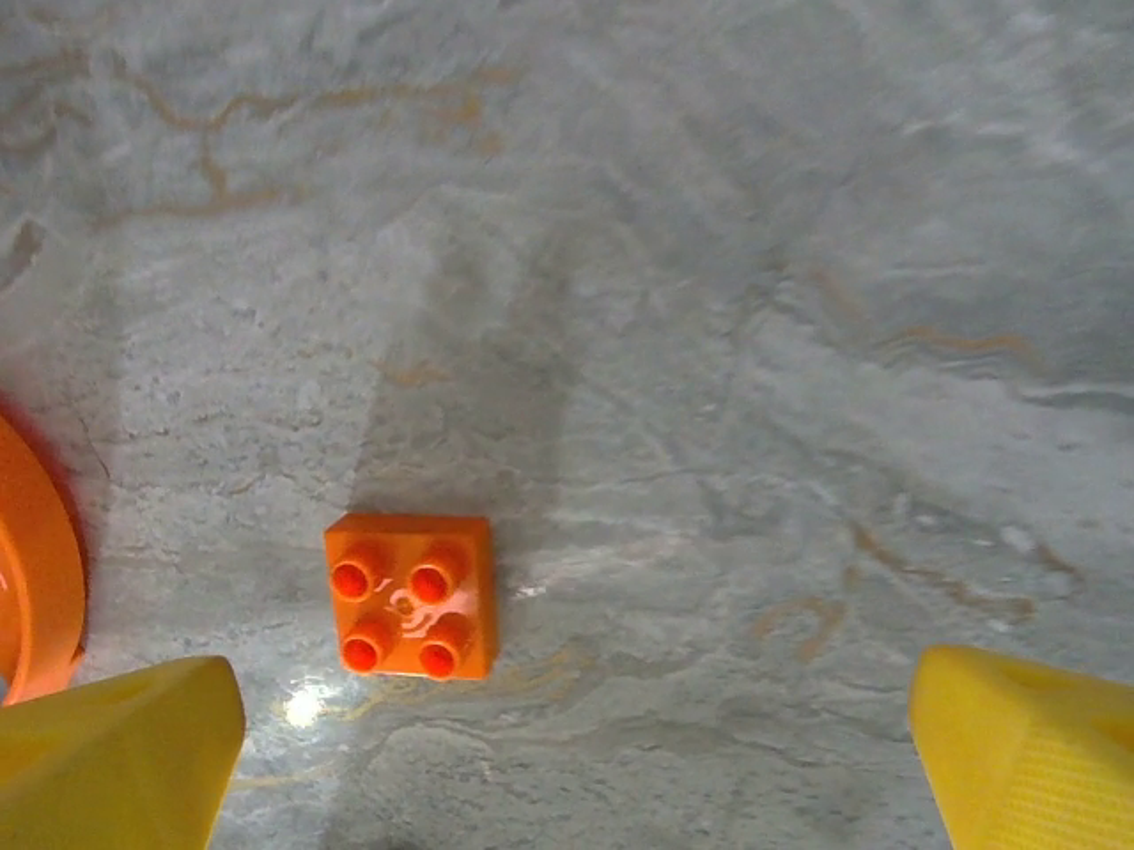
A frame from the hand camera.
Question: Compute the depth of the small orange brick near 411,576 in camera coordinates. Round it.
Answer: 0.13 m.

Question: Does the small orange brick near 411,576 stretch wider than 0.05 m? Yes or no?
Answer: No.

